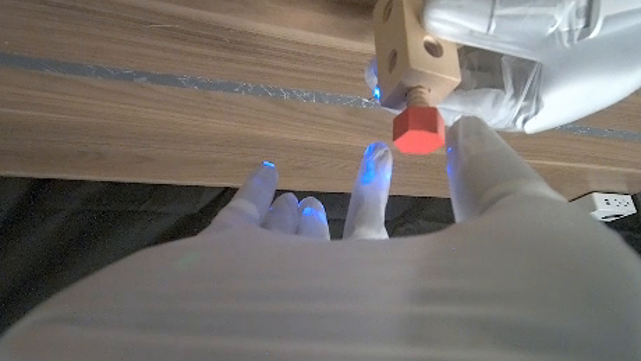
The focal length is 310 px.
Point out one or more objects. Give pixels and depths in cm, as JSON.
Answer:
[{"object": "red-headed screw", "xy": [415, 130], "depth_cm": 14.8}, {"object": "block", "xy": [413, 41], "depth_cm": 15.1}]

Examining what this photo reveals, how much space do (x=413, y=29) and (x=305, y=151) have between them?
0.352 m

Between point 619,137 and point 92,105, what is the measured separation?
0.785 meters

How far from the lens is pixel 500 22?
0.474 ft

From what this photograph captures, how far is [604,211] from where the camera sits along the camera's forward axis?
726mm

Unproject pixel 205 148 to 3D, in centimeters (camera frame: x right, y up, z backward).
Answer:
(-16.7, 4.1, -47.9)

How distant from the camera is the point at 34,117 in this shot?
0.406 meters

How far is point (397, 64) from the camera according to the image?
0.156m

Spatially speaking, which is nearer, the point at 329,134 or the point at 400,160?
the point at 329,134

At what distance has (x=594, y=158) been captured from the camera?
0.571m

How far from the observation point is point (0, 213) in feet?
1.678

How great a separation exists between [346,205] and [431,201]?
203 millimetres

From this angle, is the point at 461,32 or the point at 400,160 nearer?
the point at 461,32

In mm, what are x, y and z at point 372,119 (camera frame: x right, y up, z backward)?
(73, 76, -436)

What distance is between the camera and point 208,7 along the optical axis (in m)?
0.298

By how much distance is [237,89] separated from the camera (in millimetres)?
382

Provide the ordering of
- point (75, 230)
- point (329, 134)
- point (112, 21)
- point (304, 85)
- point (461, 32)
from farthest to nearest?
point (75, 230), point (329, 134), point (304, 85), point (112, 21), point (461, 32)

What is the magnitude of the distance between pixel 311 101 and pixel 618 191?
821mm
